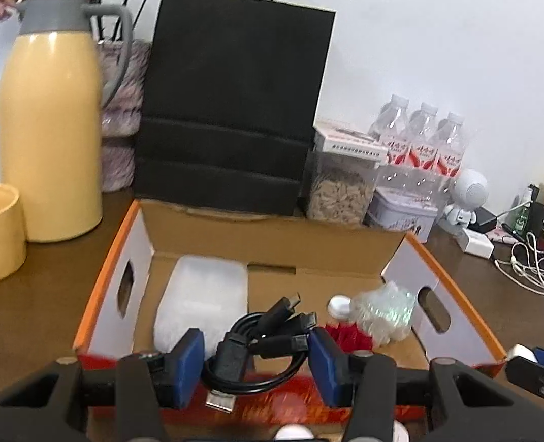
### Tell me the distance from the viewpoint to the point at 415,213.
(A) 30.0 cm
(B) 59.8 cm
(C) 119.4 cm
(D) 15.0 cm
(B) 59.8 cm

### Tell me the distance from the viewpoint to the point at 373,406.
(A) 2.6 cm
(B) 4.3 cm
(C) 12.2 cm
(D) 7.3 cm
(D) 7.3 cm

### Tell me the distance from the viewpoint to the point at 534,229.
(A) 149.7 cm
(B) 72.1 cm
(B) 72.1 cm

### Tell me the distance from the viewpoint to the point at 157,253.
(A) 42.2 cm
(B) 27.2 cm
(A) 42.2 cm

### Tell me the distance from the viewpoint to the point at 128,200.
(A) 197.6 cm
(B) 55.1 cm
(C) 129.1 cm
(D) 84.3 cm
(B) 55.1 cm

